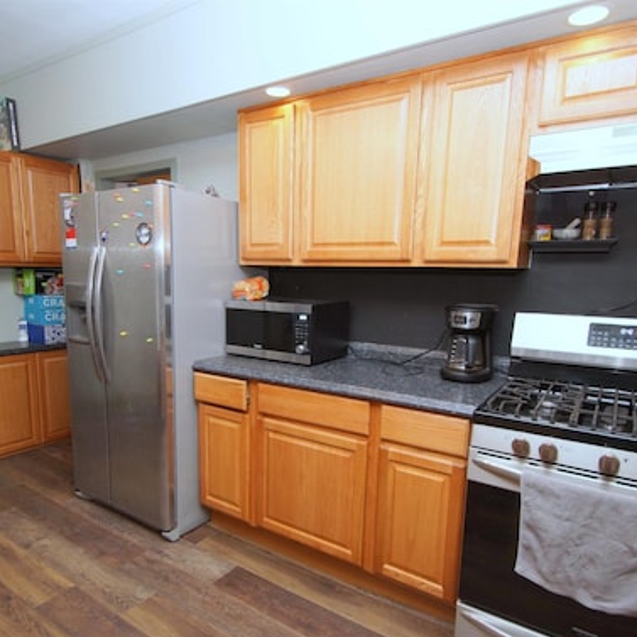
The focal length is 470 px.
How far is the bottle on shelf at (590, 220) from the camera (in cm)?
187.5
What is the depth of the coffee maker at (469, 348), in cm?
197.9
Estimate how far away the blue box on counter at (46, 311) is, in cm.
363.9
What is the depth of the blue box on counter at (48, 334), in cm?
364.3
